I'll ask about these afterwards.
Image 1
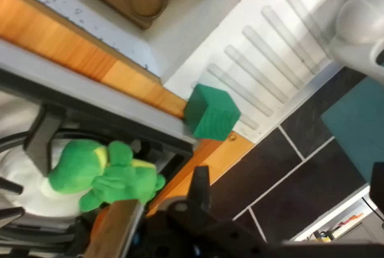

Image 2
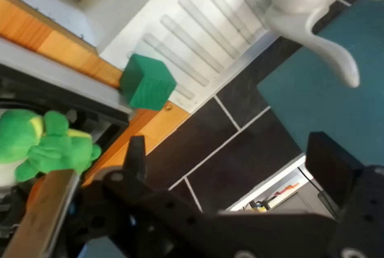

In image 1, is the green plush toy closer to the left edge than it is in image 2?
No
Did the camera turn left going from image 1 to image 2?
No
